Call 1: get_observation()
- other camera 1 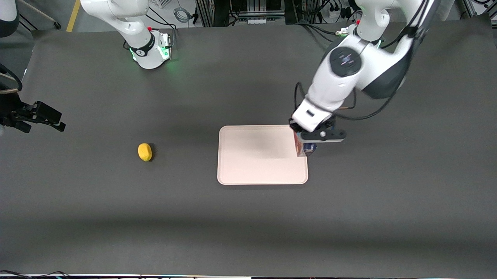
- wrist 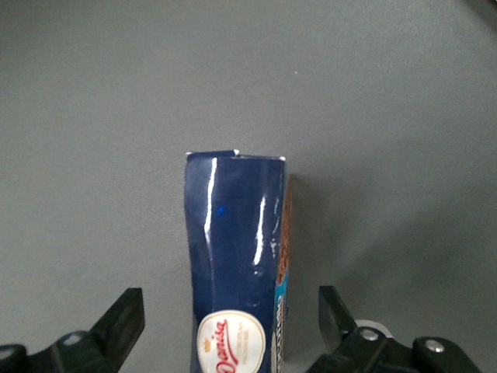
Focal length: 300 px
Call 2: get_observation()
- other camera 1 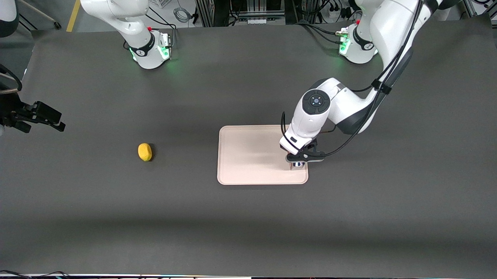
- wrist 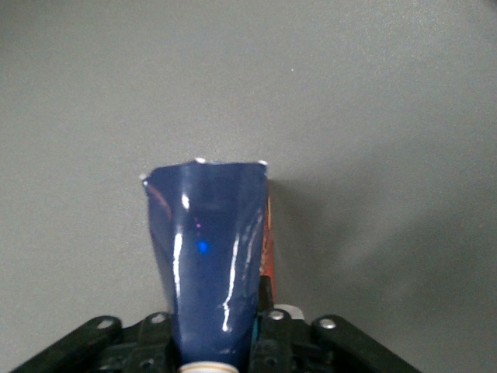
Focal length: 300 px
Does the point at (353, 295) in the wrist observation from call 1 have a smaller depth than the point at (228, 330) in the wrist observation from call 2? No
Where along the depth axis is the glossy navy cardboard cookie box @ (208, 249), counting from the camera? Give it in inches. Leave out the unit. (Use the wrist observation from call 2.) 3.9
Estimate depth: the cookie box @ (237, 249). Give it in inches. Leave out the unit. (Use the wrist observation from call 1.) 5.0
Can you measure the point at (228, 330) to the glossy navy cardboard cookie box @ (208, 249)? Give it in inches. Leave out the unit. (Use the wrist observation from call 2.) 1.0
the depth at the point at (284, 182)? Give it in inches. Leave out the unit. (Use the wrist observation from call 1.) 5.3
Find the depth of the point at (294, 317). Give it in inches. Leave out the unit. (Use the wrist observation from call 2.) 4.7
